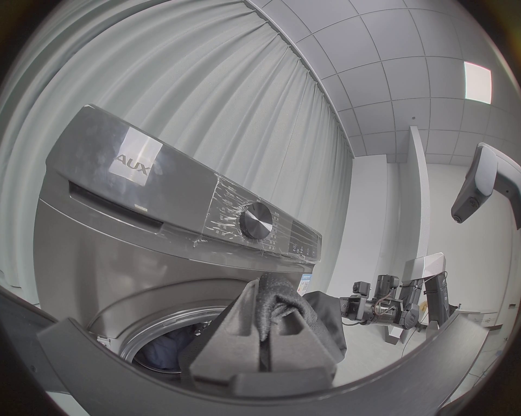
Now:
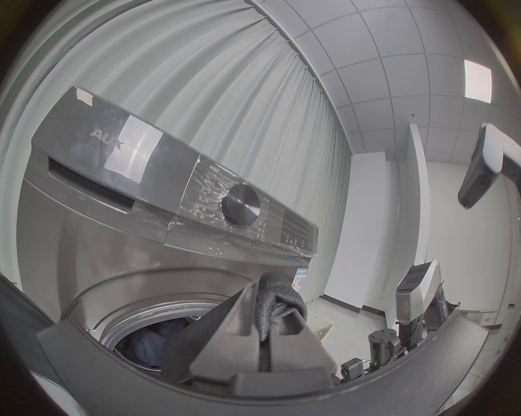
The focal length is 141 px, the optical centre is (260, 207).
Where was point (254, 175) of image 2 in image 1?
[258, 184]
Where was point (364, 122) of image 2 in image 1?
[365, 126]
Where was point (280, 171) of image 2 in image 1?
[284, 177]
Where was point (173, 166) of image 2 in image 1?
[196, 189]
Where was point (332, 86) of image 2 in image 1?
[333, 91]
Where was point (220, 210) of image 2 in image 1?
[238, 226]
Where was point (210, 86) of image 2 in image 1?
[216, 94]
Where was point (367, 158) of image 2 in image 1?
[368, 161]
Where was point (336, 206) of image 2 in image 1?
[337, 210]
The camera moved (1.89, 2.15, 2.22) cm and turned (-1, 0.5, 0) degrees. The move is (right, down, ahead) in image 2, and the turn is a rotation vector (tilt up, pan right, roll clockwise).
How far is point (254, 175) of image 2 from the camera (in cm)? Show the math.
Match in image 1: (258, 184)
Lens distortion: small
With the camera's turn undone = (258, 184) rotated by (1, -0.5, 0) degrees = (257, 181)
Parallax in y = 181 - 175 = 6 px, too small to triangulate
Estimated depth ≈ 86.9 cm
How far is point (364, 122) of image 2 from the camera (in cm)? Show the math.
Match in image 1: (365, 126)
Lens distortion: too large to triangulate
Estimated depth ≈ 181.9 cm
